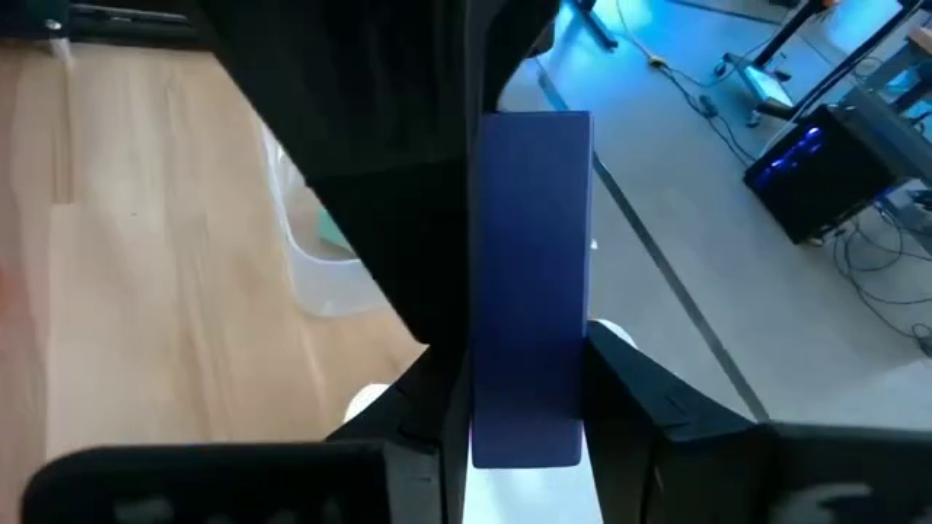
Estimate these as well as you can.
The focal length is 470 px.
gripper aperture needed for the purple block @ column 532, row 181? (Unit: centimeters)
roughly 2.2 cm
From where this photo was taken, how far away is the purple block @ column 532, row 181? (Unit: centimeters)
roughly 8.7 cm
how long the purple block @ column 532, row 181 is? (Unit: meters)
roughly 0.073 m
